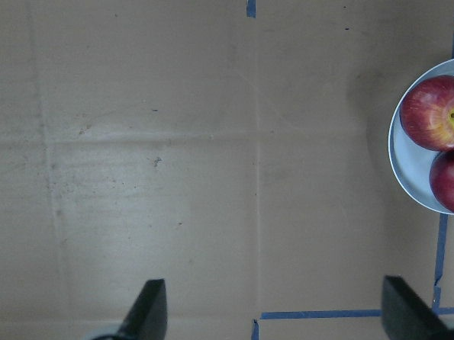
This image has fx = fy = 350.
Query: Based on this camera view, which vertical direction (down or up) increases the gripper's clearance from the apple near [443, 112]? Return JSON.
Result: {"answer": "down"}
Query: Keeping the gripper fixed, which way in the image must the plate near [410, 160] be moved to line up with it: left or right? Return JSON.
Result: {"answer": "left"}
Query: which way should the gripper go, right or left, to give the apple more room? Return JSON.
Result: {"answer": "left"}
